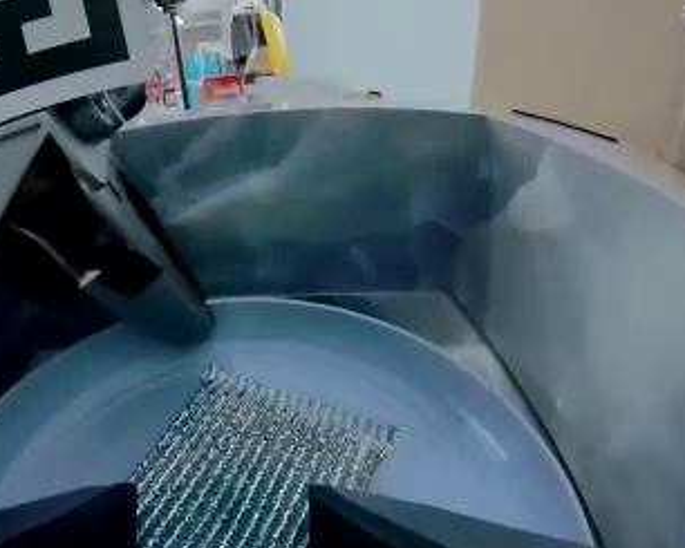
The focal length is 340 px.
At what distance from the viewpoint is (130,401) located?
0.140m

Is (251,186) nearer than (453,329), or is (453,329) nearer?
(251,186)

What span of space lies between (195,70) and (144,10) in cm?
395.5

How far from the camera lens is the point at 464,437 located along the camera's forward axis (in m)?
0.157

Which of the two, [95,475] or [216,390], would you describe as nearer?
[95,475]

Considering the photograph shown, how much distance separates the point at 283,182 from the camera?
0.202 metres

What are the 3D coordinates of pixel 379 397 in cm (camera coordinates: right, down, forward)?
(2.1, 6.2, 17.1)

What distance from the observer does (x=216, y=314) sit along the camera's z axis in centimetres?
17.1

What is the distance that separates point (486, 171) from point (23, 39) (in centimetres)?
23.9

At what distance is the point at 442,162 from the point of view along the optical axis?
0.223 metres

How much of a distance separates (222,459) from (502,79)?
0.469 m

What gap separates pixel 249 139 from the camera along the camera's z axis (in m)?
0.183

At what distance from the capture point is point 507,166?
205 millimetres

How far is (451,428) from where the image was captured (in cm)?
16.0

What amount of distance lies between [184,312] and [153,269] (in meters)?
0.032

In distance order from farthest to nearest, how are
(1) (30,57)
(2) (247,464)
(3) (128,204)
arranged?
(2) (247,464)
(3) (128,204)
(1) (30,57)

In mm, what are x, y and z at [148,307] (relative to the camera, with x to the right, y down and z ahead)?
(-81, 13, 126)

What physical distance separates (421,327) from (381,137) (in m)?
0.127

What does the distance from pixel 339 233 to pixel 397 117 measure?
0.080 metres

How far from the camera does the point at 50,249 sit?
0.310 ft

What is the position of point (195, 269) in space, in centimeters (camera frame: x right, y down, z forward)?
(-9.9, -0.5, 21.7)

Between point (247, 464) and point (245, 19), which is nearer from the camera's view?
point (247, 464)

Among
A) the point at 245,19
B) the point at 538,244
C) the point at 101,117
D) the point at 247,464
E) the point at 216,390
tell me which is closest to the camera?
the point at 101,117
